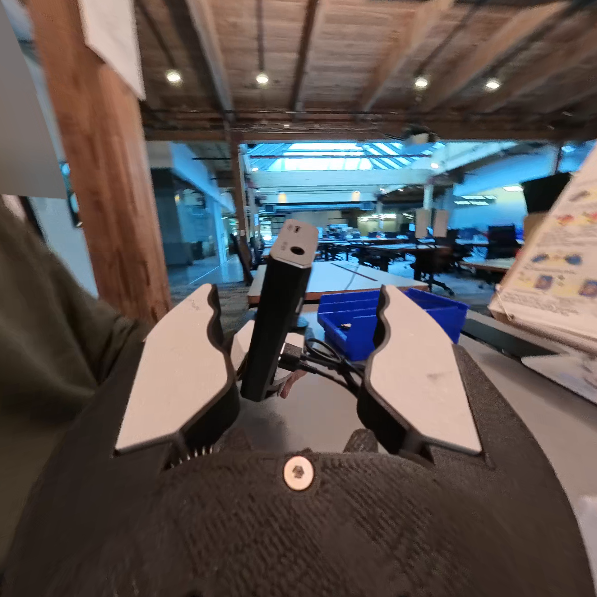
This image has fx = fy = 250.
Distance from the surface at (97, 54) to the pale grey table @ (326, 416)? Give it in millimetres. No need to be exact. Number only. 1103
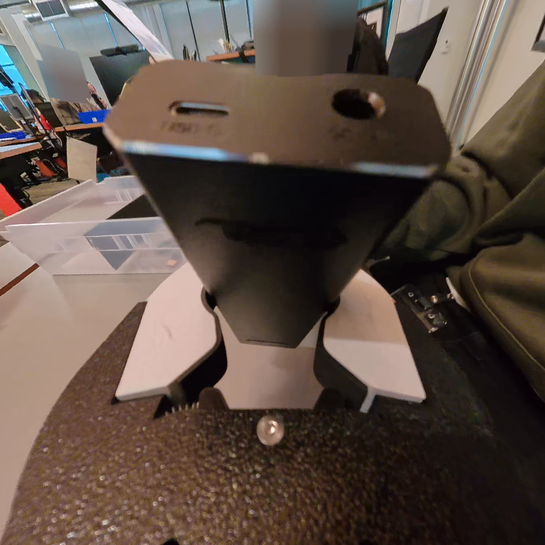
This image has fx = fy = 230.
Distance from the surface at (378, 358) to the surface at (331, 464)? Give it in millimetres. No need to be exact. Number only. 34
